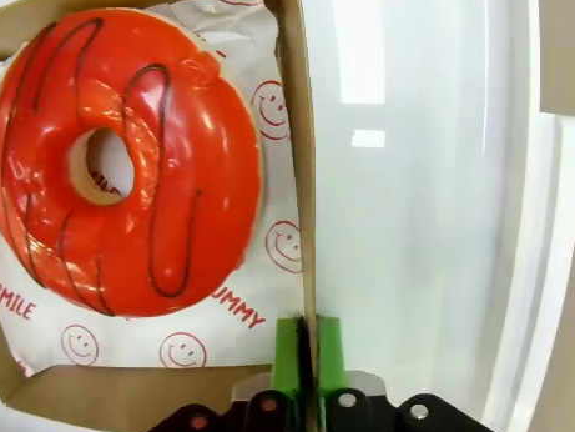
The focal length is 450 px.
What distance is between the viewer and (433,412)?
95mm

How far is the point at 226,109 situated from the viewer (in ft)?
0.356

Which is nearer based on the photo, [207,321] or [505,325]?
[505,325]

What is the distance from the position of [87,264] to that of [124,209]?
2.1cm

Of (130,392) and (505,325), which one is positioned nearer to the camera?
(505,325)

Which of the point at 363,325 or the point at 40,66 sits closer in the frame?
the point at 40,66

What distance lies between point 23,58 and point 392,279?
0.448 feet

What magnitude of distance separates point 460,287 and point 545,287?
3.0cm

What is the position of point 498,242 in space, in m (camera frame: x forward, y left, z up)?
(0.136, -0.069, -0.009)

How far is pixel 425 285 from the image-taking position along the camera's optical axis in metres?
0.145

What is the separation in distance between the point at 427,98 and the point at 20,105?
12.3 cm

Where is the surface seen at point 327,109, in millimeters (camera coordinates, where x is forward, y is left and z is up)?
(139, -13, 33)

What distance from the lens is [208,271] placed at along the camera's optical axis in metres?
0.122

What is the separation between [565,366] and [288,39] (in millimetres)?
160

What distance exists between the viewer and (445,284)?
144 millimetres

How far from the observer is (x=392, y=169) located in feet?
0.459

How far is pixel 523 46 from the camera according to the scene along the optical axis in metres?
0.116

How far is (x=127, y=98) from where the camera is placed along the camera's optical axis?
0.107 meters

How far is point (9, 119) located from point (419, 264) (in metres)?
0.136

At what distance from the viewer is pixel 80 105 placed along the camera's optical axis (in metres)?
0.110

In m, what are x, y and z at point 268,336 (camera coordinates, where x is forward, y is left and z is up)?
(0.151, 0.006, -0.041)
